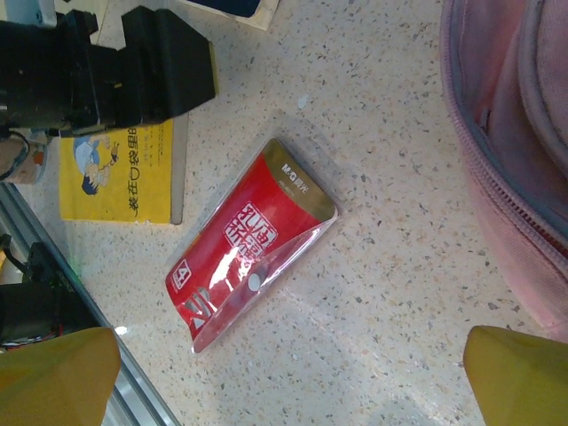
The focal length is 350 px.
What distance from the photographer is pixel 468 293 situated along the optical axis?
0.583 feet

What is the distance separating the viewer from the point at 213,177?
289 millimetres

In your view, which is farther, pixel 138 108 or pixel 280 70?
pixel 280 70

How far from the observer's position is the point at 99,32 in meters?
0.409

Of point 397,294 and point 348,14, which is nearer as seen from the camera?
point 397,294

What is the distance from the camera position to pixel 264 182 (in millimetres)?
245

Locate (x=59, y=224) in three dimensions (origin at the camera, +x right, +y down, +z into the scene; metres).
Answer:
(-0.294, 0.010, 0.448)

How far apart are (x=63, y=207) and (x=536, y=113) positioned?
0.461 meters

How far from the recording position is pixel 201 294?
27.7 centimetres

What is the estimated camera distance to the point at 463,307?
179 millimetres

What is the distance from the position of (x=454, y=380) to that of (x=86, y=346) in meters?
0.176

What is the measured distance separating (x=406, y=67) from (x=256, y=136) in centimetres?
11.6

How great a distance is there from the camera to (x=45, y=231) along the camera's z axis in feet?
1.544

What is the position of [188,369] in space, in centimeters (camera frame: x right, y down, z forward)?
(-8.2, 13.0, 29.3)

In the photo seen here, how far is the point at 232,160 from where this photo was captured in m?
0.277

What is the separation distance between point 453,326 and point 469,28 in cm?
14.2

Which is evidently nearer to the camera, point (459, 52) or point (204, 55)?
point (459, 52)

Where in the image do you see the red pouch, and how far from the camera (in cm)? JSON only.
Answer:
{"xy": [248, 244], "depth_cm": 25.2}
